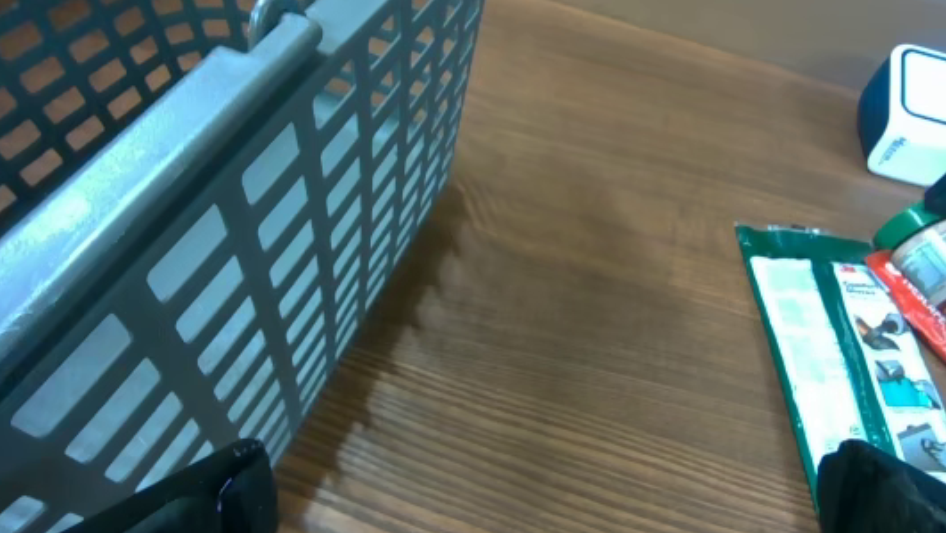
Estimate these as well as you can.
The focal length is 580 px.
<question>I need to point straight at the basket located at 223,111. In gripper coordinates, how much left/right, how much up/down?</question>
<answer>Move the gripper 3.0 inches left and 1.8 inches up.</answer>
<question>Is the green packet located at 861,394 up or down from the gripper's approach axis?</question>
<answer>It's down in the gripper's frame.</answer>
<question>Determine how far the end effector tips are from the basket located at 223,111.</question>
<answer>I estimate 4.3 inches.</answer>
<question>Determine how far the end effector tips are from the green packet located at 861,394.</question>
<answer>I estimate 15.9 inches.</answer>
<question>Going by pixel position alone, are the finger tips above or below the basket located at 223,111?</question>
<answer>The finger tips appear below the basket located at 223,111 in the photo.</answer>
